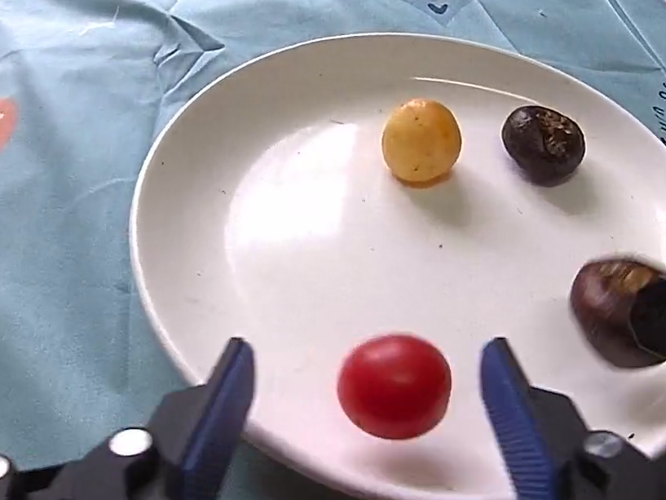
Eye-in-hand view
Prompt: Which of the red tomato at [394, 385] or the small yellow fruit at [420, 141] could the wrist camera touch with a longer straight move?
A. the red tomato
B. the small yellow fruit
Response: B

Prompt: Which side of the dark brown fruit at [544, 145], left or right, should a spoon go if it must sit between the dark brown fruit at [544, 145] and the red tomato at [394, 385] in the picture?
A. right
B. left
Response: B

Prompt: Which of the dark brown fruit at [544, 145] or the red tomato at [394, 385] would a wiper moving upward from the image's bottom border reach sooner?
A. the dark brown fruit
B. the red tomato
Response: B

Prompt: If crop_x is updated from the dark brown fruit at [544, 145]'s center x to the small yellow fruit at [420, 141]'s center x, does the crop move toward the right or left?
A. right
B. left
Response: B

